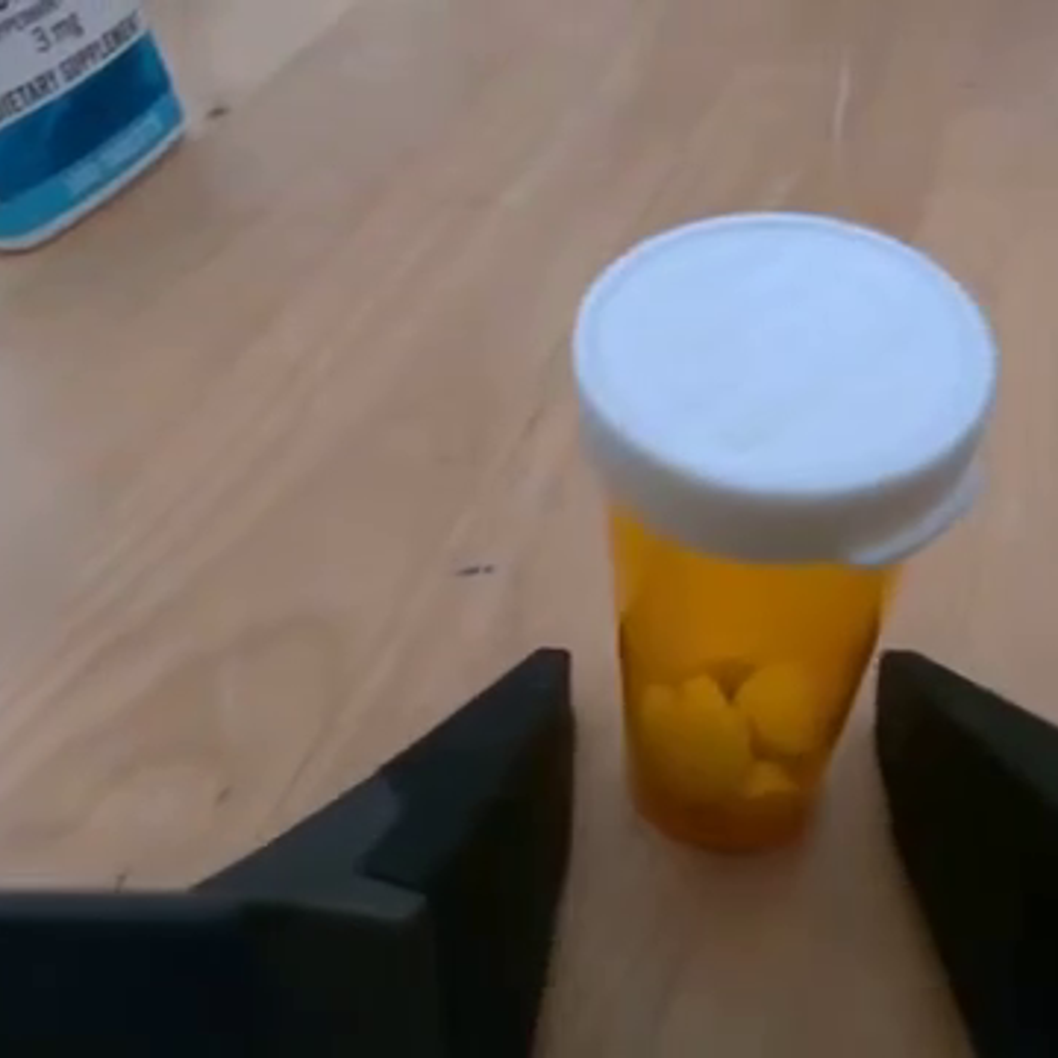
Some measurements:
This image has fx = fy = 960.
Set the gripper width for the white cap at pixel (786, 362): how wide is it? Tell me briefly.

Somewhere near 0.024 m.

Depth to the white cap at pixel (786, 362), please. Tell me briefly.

Roughly 0.056 m from the viewpoint.

